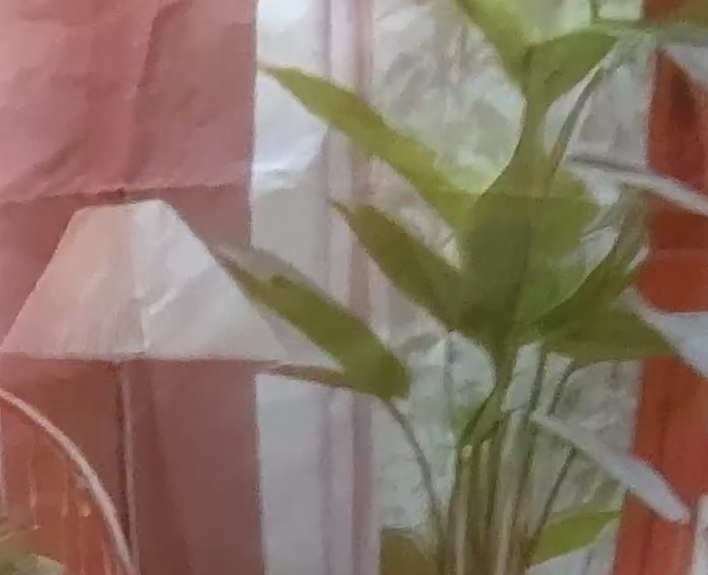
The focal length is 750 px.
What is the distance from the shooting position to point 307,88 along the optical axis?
54.2 centimetres

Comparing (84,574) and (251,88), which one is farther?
(84,574)

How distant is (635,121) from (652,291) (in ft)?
0.399

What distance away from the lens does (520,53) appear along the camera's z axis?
0.519 m

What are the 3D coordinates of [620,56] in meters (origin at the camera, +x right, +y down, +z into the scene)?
(0.185, -0.172, 0.505)

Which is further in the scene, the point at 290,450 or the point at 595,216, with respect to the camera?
the point at 290,450

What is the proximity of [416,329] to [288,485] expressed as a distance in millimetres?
158

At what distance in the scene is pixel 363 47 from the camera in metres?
0.535

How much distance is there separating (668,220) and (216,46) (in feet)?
1.140

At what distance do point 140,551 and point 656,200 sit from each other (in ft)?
1.610

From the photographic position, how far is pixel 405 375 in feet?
1.842

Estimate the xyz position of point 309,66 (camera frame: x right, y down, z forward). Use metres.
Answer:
(-0.031, -0.162, 0.541)

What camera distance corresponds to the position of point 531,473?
1.820 feet

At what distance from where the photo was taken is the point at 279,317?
1.841 feet

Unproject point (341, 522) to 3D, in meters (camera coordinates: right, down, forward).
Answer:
(-0.010, 0.185, 0.584)

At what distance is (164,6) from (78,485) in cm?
39.6

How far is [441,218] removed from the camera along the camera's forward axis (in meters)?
0.544

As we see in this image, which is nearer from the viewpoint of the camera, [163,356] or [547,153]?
[547,153]

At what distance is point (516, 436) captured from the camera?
55.3cm

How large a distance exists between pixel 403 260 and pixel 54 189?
28.3cm

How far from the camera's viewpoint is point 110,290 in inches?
22.68
